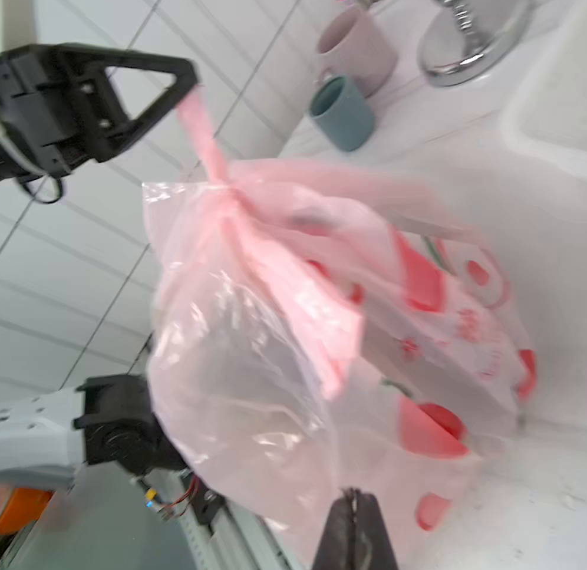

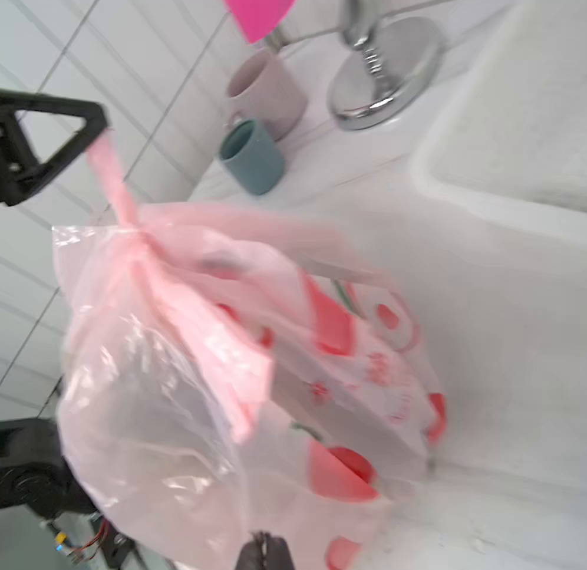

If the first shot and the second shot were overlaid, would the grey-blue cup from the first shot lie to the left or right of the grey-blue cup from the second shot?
right
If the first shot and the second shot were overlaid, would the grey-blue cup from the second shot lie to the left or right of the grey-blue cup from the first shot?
left
